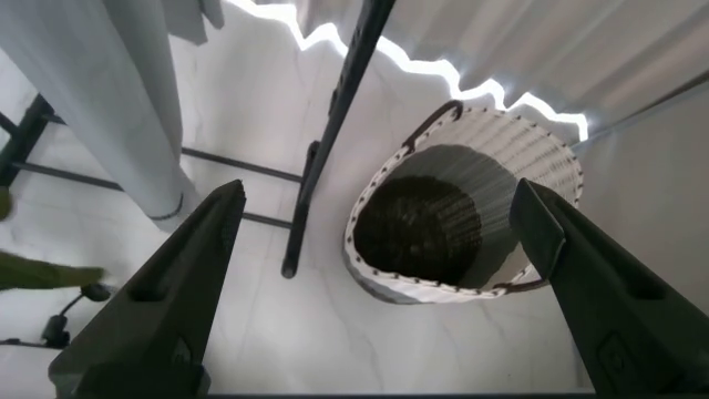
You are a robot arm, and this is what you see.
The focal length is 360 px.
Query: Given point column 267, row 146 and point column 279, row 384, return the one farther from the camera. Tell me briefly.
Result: Point column 267, row 146 is further.
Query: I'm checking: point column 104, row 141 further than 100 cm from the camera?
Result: no
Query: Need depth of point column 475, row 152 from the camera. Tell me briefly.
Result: It's 84.5 cm away.
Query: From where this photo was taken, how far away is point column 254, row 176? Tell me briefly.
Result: Point column 254, row 176 sits about 102.3 cm away.
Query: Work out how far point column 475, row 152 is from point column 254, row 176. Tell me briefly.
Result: Estimated: 60.1 cm.
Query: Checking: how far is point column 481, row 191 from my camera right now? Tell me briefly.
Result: 94.9 cm or so.
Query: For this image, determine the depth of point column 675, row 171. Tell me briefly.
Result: Estimated at 97.9 cm.
